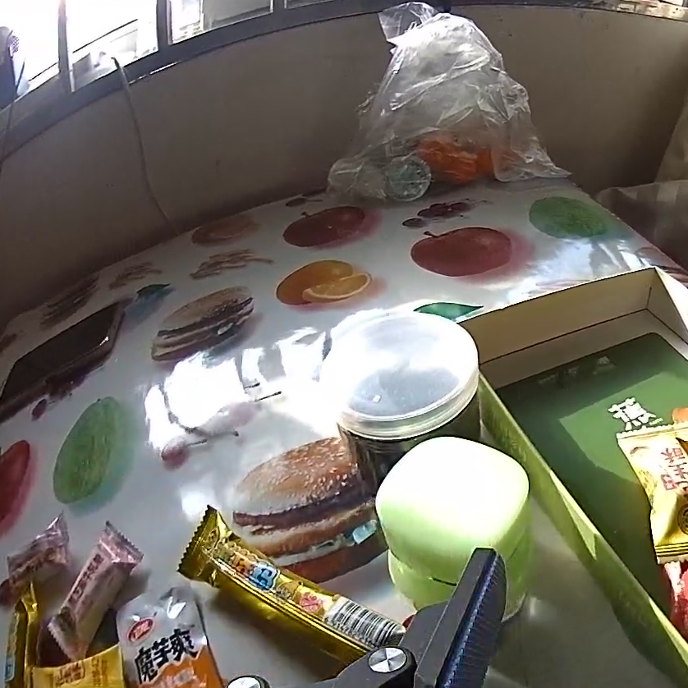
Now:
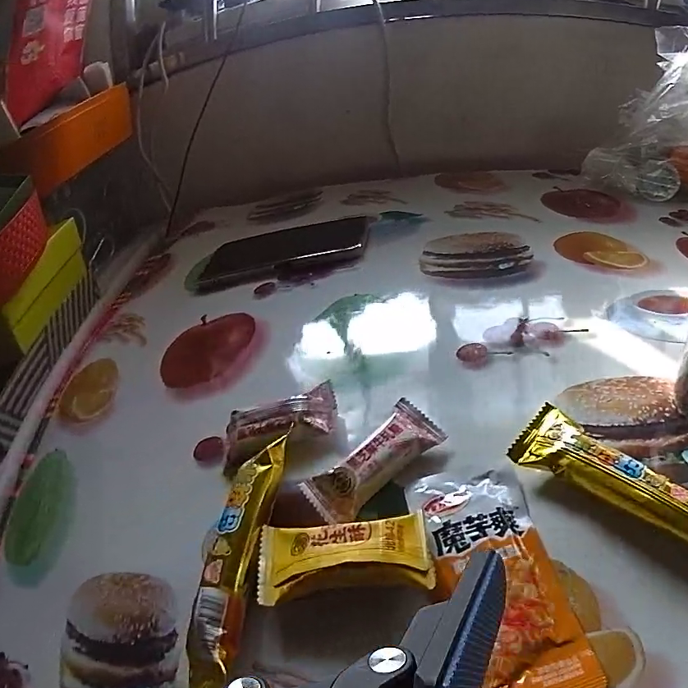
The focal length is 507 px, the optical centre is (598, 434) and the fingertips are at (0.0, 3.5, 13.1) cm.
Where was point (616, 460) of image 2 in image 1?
[251, 569]
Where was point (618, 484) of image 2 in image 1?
[255, 597]
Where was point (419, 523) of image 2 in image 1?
[120, 654]
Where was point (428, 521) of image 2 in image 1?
[130, 649]
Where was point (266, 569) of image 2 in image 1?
out of view
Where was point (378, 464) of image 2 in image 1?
[89, 598]
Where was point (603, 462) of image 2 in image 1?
[239, 574]
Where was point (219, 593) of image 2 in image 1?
out of view
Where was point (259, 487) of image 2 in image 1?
[22, 633]
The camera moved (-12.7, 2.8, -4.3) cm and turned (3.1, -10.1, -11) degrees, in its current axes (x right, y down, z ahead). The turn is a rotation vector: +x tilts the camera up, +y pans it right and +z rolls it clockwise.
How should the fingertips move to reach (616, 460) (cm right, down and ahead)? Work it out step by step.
Same point in image 1: (251, 569)
Lens distortion: too large to triangulate
Depth ≈ 22.9 cm
Right of the camera = (x − centre x) × depth ÷ focal length = (616 − 598) × 22.9 ÷ 507 = 0.8 cm
Down from the camera = (y − centre y) × depth ÷ focal length = (460 − 434) × 22.9 ÷ 507 = 1.2 cm
Offset = (right, down, depth) − fingertips = (0.8, 1.2, 22.9) − (0.0, 3.5, 13.1) = (0.8, -2.3, 9.8) cm
Between the fingers? no
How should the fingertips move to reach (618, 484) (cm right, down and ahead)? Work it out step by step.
Same point in image 1: (255, 597)
Lens distortion: too large to triangulate
Depth ≈ 22.1 cm
Right of the camera = (x − centre x) × depth ÷ focal length = (618 − 598) × 22.1 ÷ 507 = 0.9 cm
Down from the camera = (y − centre y) × depth ÷ focal length = (484 − 434) × 22.1 ÷ 507 = 2.2 cm
Offset = (right, down, depth) − fingertips = (0.9, 2.2, 22.1) − (0.0, 3.5, 13.1) = (0.9, -1.3, 9.0) cm
Between the fingers? no
